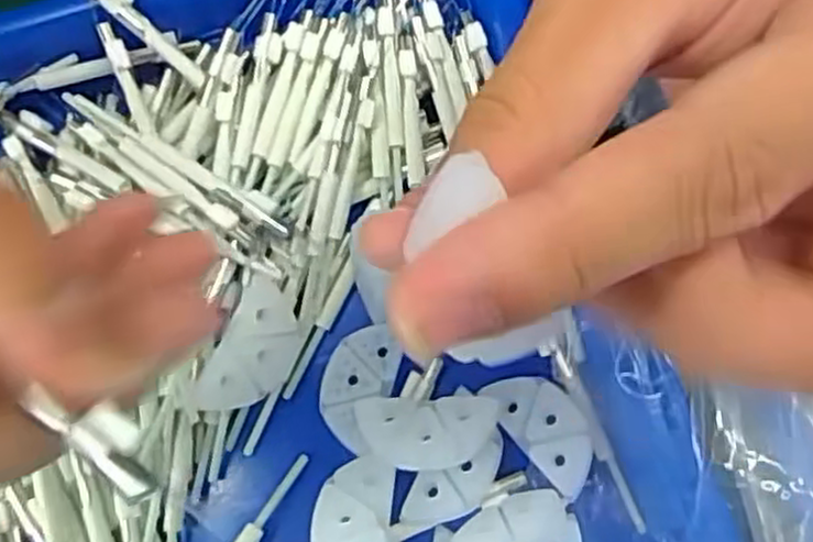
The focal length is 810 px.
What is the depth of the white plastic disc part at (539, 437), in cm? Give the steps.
Endpoints: (488, 385), (581, 492)
Real span ≈ 4.0 cm
Apparent span = √((581 − 488)² + (492 − 385)²) = 142 px
Depth = focal length × real span / apparent span = 810 × 4.0 / 142 = 22.8 cm
